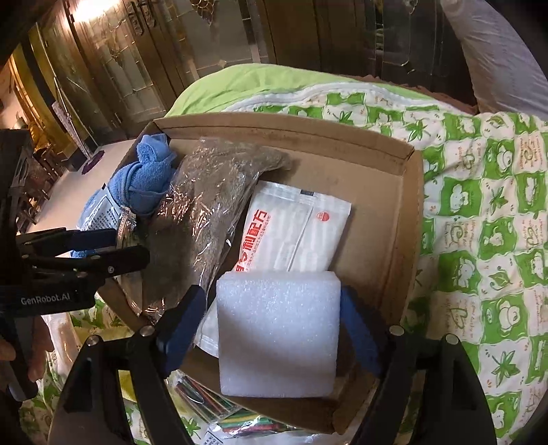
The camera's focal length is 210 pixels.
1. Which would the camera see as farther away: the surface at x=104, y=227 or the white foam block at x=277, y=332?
the surface at x=104, y=227
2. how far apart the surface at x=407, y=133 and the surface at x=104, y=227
roughly 0.298 m
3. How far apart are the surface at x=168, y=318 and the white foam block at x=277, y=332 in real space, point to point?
roughly 0.055 m
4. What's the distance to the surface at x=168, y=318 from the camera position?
roughly 0.078 m
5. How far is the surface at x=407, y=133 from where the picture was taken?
roughly 0.134 m
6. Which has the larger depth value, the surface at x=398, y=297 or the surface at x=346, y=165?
the surface at x=346, y=165
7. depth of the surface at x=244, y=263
roughly 0.136 m
